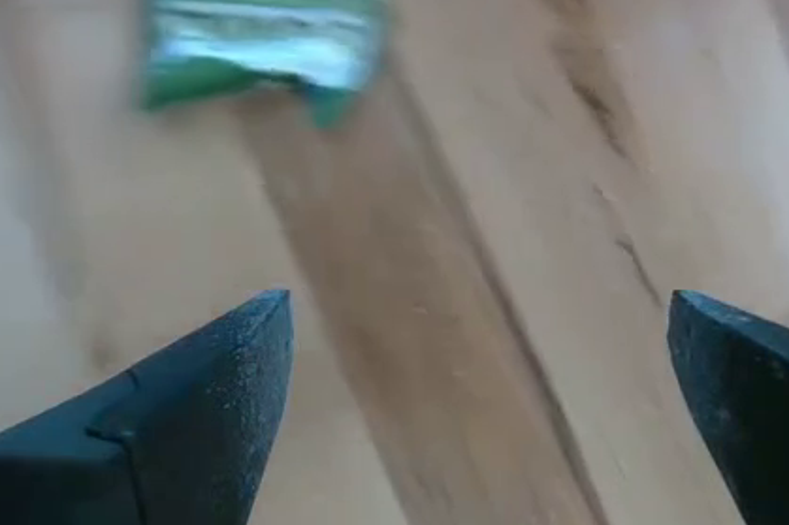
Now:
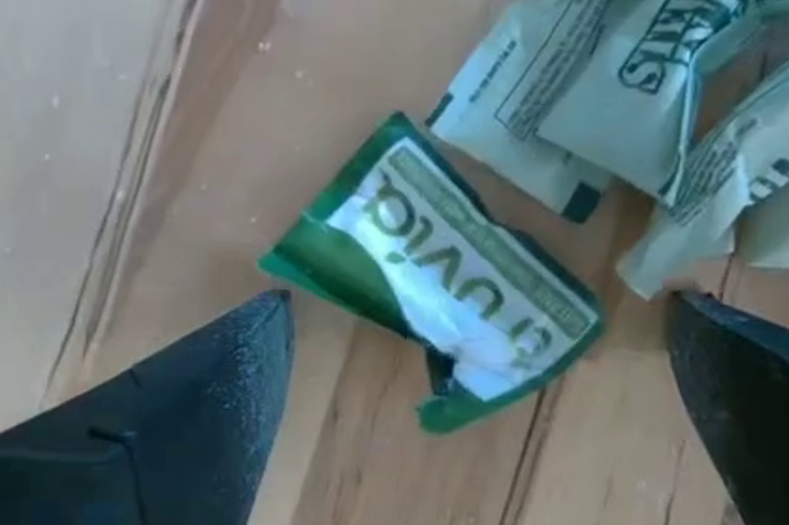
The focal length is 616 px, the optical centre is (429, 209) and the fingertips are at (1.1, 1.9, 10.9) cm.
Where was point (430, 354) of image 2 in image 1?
[290, 83]
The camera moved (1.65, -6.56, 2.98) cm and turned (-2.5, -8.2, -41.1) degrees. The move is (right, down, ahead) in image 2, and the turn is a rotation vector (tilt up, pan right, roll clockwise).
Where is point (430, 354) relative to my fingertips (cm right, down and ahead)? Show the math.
Same point in image 1: (290, 83)
Lens distortion: small
With the camera's turn undone = (290, 83) rotated by (2.5, 8.2, 41.1) degrees = (498, 28)
Shift in y = 28 - 354 = -326 px
Pixels from centre = 28 - 209 = -181 px
Depth = (focal length * move down - pixels from centre * move ahead) / shift = (616 * (-6.56) - (-181) * 2.98) / (-326) = (-4040.96 - (-539.38)) / (-326) = -3501.58 / (-326) = 10.7 cm
Right of the camera = (x - centre x) * depth / focal length = (430 - 429) * 10.7 / 616 = 0.0 cm
Down from the camera = (y - centre y) * depth / focal length = (354 - 209) * 10.7 / 616 = 2.5 cm
From the fingertips = (right, down, depth) - fingertips = (0.0, 2.5, 10.7) - (1.1, 1.9, 10.9) = (-1.1, 0.6, -0.2) cm
Between the fingers? yes
